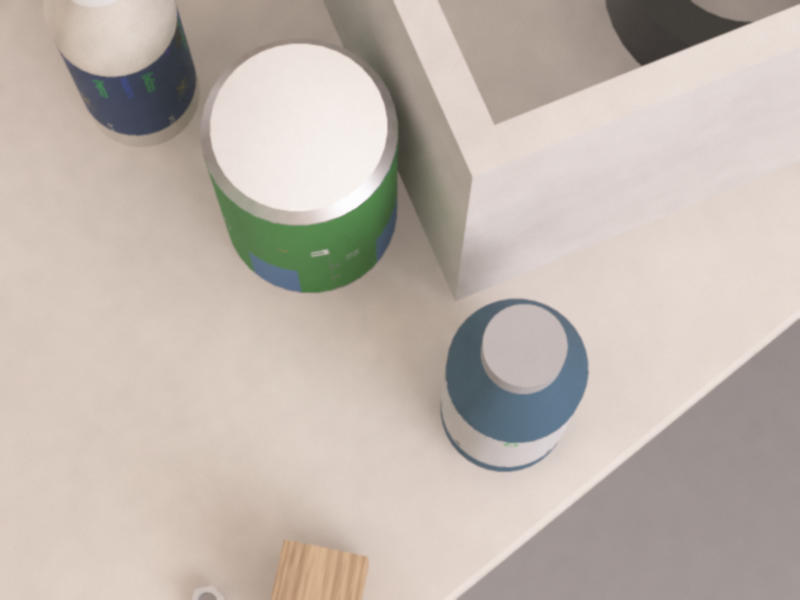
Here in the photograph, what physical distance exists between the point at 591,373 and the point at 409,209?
0.106m

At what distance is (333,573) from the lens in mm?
684

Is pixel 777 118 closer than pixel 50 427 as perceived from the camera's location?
Yes

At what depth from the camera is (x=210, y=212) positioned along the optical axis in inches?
29.76

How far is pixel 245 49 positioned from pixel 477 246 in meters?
0.168

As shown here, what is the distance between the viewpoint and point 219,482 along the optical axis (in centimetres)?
72.7

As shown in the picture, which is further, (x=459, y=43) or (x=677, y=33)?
(x=459, y=43)

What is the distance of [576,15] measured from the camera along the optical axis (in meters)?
0.776

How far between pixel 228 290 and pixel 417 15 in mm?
195

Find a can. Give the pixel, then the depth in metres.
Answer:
(304, 163), 0.646 metres

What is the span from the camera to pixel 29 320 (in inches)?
29.28

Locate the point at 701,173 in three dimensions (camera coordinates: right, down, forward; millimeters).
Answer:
(123, -51, 709)

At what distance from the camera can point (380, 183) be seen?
25.52 inches

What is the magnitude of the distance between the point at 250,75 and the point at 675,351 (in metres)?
0.221

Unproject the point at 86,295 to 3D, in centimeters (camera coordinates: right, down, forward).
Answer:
(-13.4, -0.2, 74.6)

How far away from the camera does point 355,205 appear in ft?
2.118

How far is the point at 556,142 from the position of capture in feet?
1.919

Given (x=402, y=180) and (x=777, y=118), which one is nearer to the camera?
(x=777, y=118)
